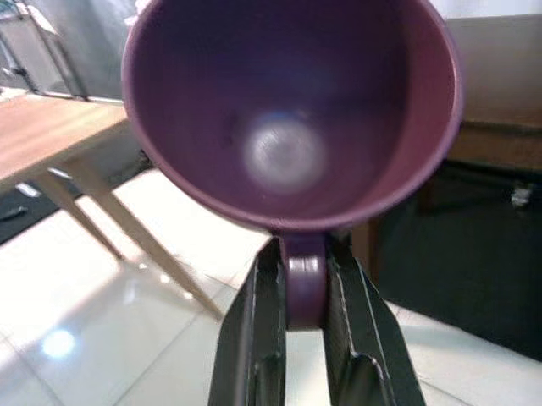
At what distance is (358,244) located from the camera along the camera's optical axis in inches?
26.82

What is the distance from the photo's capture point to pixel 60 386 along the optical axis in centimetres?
94.9

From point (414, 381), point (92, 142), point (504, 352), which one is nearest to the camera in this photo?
point (414, 381)

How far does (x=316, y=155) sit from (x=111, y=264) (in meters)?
1.358

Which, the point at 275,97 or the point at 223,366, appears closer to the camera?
the point at 223,366

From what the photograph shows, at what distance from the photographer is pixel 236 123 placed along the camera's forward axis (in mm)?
135

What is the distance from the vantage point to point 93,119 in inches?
26.02

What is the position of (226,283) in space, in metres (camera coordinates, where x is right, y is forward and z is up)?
(-0.151, 1.109, -0.262)

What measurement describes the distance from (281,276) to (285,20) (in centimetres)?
8.5

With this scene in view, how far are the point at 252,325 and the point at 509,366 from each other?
941 millimetres

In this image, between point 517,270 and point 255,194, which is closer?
point 255,194

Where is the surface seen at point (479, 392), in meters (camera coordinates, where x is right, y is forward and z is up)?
(0.445, 0.739, -0.409)

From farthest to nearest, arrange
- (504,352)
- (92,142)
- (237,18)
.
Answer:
1. (504,352)
2. (92,142)
3. (237,18)

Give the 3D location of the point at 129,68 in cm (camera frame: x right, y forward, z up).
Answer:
(-3.3, 7.8, 3.0)

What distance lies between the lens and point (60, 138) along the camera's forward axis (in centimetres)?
61.6

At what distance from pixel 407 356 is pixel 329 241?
33mm

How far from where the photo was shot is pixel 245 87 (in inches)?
5.22

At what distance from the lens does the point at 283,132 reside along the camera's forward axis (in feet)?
0.464

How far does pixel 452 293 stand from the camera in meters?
0.903

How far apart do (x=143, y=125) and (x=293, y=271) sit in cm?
4.8

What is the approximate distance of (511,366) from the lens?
765mm

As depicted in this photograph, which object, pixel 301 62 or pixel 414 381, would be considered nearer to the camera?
pixel 414 381

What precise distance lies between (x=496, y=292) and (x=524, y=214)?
0.319 meters
